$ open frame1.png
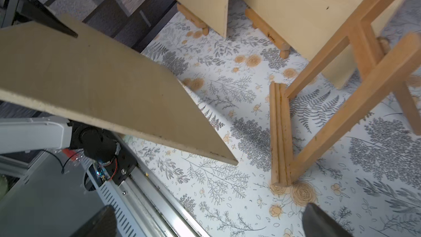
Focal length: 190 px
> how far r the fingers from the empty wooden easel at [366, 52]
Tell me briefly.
It's 21.0 centimeters.
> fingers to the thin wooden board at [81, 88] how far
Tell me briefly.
approx 17.8 centimeters
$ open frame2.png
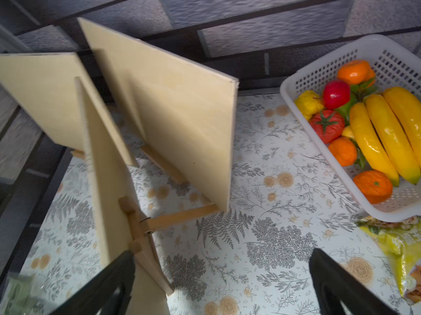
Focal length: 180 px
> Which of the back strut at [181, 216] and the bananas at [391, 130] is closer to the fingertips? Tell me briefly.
Should be the back strut.
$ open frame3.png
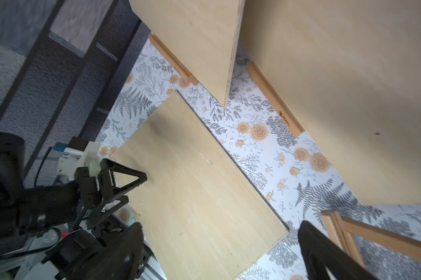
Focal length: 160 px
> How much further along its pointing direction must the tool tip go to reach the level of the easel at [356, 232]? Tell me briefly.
10.8 centimeters ahead.
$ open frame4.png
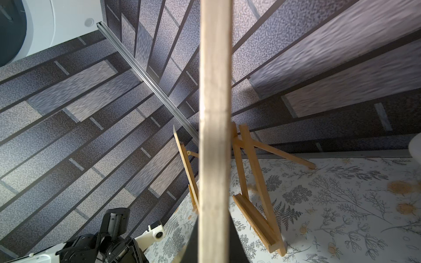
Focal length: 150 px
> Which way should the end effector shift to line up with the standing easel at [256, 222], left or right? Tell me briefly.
The answer is right.
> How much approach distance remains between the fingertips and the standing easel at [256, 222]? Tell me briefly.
About 16.6 centimeters along the axis.
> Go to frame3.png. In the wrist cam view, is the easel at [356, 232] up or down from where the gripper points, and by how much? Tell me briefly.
I'd say 15.5 centimeters down.
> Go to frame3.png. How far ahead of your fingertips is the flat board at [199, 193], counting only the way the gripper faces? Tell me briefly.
24.5 centimeters ahead.
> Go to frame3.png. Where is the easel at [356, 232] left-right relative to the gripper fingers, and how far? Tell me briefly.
Estimate: 22.6 centimeters right.
